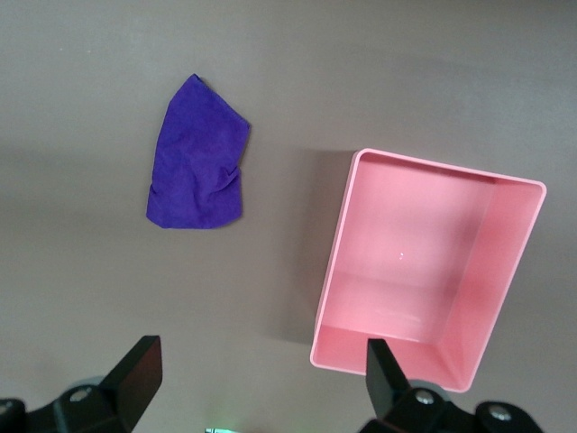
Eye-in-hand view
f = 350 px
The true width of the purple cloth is thirteen centimetres.
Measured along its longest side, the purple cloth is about twenty-two centimetres.
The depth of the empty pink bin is forty-eight centimetres.
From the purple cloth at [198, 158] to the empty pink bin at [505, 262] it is forty-six centimetres.
